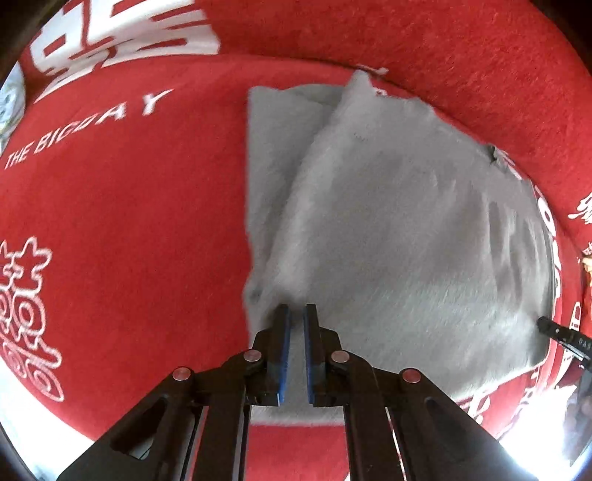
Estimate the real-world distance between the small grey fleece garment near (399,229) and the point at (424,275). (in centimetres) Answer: 3.8
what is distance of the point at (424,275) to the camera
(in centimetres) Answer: 14.6
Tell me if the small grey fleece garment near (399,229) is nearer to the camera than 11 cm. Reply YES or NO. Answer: NO.
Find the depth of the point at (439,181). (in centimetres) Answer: 16.9
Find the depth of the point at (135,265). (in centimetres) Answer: 13.5
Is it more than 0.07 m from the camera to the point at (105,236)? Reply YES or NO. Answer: YES.
